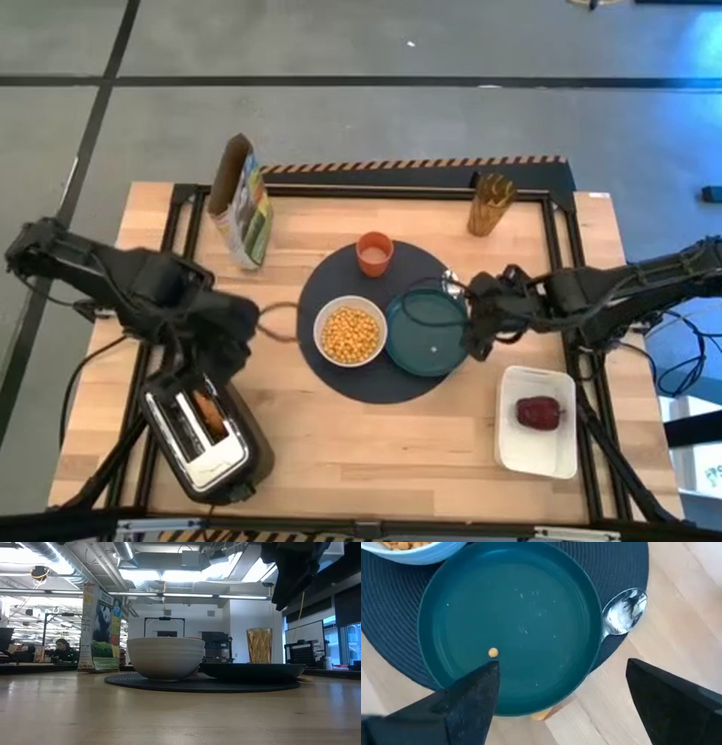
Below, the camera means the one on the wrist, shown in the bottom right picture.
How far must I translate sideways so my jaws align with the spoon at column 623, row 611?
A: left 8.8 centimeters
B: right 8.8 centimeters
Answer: B
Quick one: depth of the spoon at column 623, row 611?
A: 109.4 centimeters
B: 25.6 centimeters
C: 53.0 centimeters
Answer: B
